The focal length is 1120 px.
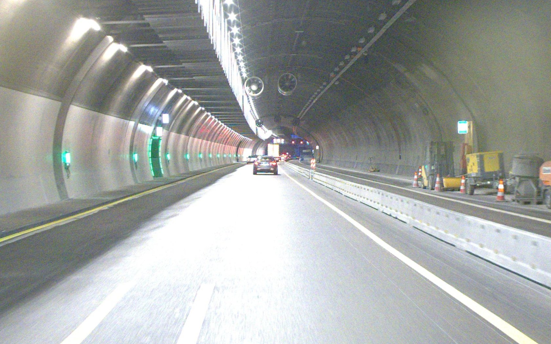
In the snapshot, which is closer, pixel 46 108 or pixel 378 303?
pixel 378 303

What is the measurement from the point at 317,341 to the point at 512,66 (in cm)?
3551

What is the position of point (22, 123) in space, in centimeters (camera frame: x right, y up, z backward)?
(-637, 123, -2827)

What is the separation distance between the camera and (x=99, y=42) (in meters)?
32.6

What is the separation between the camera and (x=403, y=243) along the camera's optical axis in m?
19.3

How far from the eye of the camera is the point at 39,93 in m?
29.2

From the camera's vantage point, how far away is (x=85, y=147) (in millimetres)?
38061

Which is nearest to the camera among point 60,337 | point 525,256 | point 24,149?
point 60,337

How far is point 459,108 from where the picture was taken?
59567mm

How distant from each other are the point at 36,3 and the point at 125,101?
21.1m

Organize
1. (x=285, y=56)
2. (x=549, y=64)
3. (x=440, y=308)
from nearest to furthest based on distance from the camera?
(x=440, y=308) → (x=549, y=64) → (x=285, y=56)

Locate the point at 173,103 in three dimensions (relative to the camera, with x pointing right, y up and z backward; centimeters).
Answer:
(-566, 377, -6248)

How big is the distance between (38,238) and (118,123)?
2637 centimetres

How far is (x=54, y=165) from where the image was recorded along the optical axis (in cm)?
3256

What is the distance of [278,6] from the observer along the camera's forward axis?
49.6 m

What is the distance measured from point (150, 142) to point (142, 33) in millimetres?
25248

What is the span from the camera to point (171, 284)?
42.7ft

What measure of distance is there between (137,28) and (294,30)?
28.3 m

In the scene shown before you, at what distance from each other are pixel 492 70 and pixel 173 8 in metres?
21.6

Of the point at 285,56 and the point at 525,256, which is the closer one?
the point at 525,256

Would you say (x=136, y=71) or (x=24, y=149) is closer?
(x=24, y=149)

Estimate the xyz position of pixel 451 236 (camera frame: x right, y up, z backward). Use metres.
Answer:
(3.07, -1.13, -19.65)

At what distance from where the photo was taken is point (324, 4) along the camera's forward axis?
5001 centimetres
